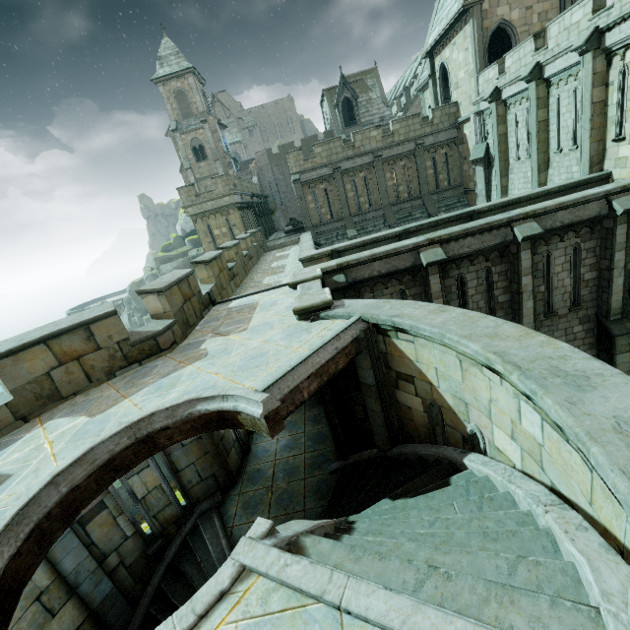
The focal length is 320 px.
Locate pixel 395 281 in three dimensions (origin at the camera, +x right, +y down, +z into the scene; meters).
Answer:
(2.94, -1.24, 11.54)

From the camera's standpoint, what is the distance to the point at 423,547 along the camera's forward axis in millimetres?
2691

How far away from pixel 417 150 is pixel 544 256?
1627cm

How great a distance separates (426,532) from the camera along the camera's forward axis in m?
3.06

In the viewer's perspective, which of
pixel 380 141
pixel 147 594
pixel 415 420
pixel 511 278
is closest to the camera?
pixel 415 420

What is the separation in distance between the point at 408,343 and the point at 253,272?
1293cm

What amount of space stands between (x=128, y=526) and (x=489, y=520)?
808 cm

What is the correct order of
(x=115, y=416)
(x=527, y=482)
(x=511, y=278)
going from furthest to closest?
(x=511, y=278) → (x=115, y=416) → (x=527, y=482)

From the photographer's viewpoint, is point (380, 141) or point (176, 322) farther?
point (380, 141)

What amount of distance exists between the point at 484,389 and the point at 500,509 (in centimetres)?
151

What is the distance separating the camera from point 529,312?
1165 centimetres

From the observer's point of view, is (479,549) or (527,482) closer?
(479,549)

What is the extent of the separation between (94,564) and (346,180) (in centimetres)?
2507

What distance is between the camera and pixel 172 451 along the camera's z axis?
799cm

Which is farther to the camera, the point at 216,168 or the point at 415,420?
the point at 216,168

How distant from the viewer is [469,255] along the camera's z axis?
1128cm

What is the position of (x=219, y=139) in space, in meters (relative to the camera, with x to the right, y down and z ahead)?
(-13.16, -24.09, 43.19)

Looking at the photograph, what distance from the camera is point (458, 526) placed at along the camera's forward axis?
3.29m

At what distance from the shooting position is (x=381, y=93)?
43.9 metres

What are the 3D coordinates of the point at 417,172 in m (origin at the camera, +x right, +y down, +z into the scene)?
(8.02, -11.08, 24.55)

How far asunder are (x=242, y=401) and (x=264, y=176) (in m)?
44.4

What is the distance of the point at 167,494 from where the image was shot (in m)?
8.02

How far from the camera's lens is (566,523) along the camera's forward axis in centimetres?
270
